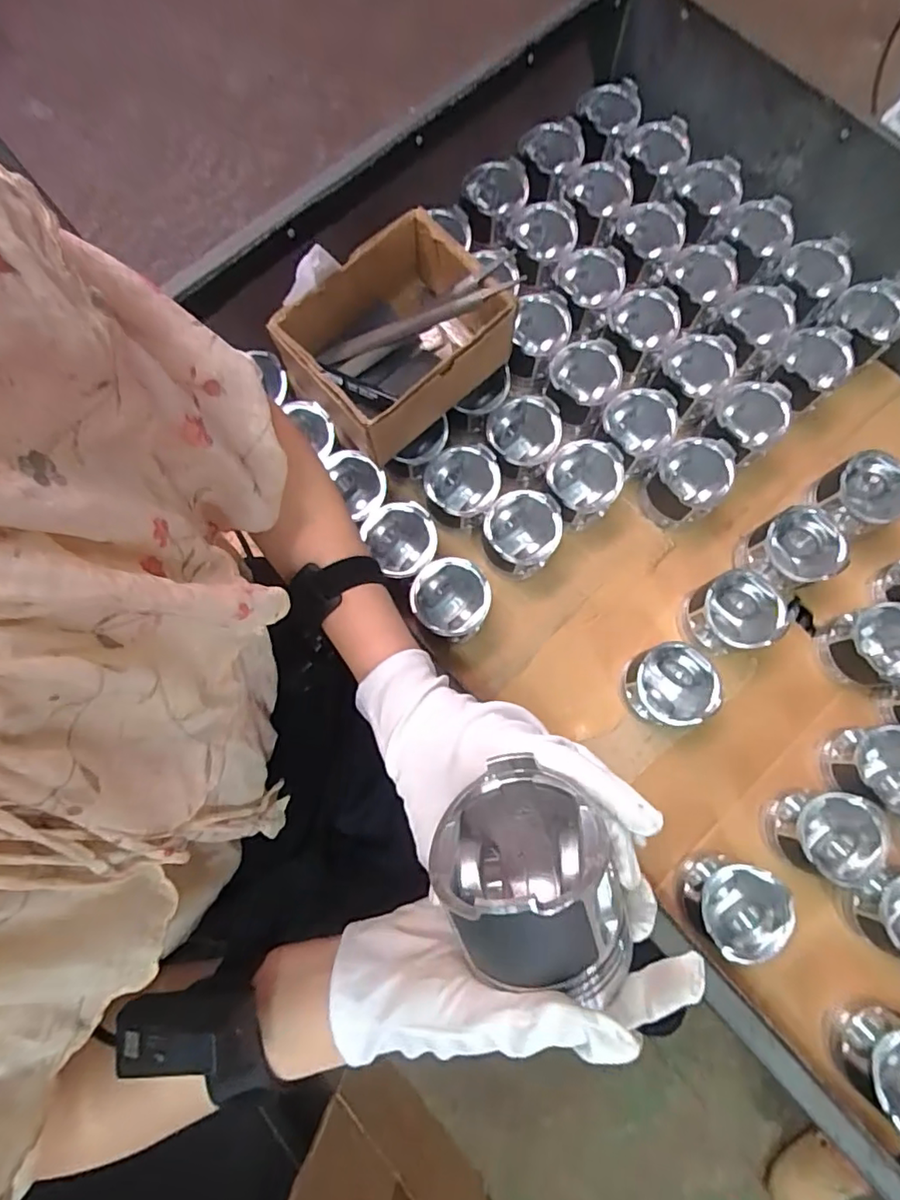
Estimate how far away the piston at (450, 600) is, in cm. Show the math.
Edges: (451, 557), (451, 643)
Real size ≈ 9.7 cm
Apparent size = 643 − 557 = 86 px
Focal length ≈ 570 px
Distance from the camera = focal length × real size ÷ apparent size = 570 × 9.7 ÷ 86 = 64.3 cm
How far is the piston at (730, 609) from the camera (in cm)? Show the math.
Edges: (683, 615), (790, 615)
Real size ≈ 11.8 cm
Apparent size = 790 − 683 = 107 px
Distance from the camera = focal length × real size ÷ apparent size = 570 × 11.8 ÷ 107 = 62.9 cm
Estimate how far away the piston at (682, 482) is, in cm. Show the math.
Edges: (645, 482), (733, 482)
Real size ≈ 10.4 cm
Apparent size = 733 − 645 = 88 px
Distance from the camera = focal length × real size ÷ apparent size = 570 × 10.4 ÷ 88 = 67.4 cm
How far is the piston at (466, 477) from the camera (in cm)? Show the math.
Edges: (422, 482), (501, 482)
Real size ≈ 9.2 cm
Apparent size = 501 − 422 = 79 px
Distance from the camera = focal length × real size ÷ apparent size = 570 × 9.2 ÷ 79 = 66.4 cm
